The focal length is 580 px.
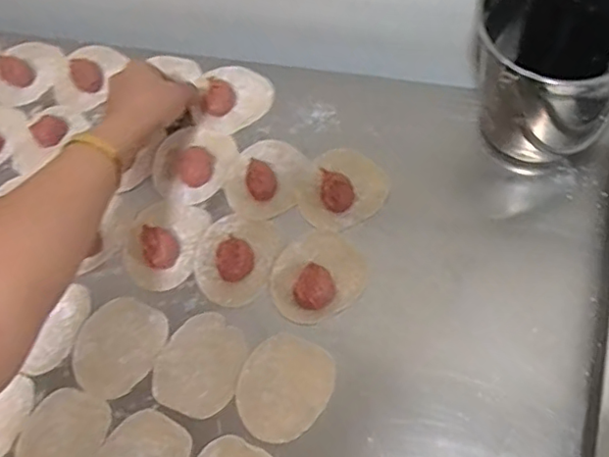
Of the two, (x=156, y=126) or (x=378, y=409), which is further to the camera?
(x=156, y=126)

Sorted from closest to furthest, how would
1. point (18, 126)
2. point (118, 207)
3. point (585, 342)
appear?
point (585, 342) → point (118, 207) → point (18, 126)

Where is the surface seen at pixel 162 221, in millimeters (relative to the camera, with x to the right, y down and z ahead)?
(-130, -7, 561)

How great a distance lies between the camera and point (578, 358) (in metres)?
0.442

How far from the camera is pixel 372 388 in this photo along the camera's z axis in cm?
46.3

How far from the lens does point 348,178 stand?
54.4 cm

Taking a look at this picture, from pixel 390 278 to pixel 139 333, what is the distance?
8.77 inches

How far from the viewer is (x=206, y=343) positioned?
0.503 meters

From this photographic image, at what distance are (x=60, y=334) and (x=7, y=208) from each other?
184mm

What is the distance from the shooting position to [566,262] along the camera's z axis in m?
0.473

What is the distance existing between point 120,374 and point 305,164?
0.808 feet

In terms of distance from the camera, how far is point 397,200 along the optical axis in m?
0.533

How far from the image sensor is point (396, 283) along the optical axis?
0.501 meters

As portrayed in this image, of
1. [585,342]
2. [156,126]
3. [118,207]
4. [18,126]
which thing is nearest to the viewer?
[585,342]

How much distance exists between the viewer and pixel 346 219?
1.740 feet

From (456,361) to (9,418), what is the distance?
37.4 cm

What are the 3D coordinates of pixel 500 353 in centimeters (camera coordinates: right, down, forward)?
(15.8, 10.1, 45.5)

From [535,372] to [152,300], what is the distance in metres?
0.331

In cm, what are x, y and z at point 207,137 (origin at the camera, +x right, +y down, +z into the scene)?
(-9.3, -8.9, 59.0)

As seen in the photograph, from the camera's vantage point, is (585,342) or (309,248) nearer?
(585,342)

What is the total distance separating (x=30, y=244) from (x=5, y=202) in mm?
43

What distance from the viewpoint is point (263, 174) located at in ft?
1.787

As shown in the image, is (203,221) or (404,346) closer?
(404,346)
